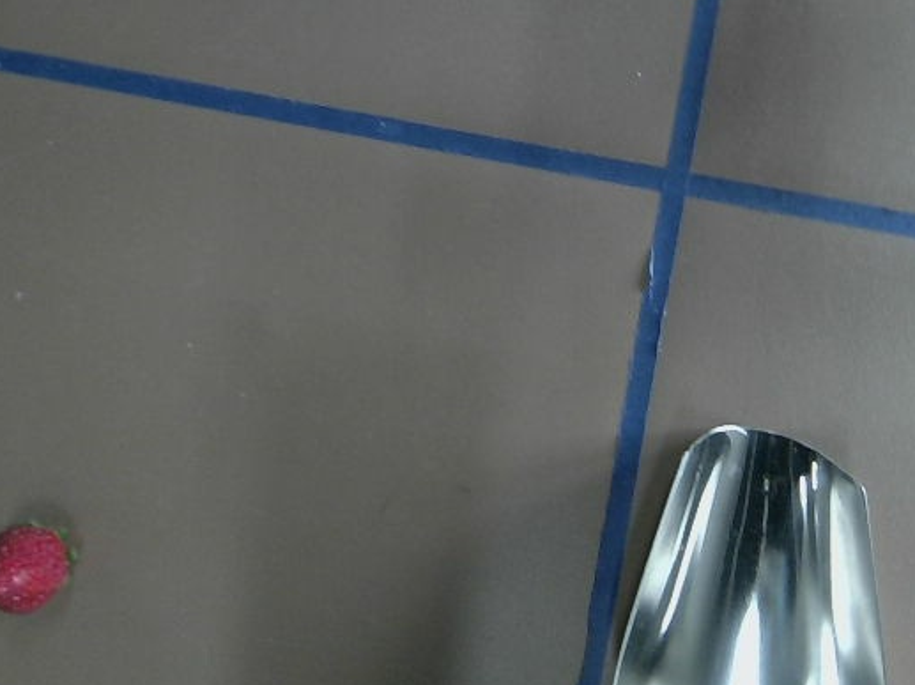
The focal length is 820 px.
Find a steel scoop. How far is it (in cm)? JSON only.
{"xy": [753, 615], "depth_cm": 30.3}
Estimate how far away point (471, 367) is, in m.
0.333
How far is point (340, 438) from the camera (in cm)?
33.1
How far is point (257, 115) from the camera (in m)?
0.339
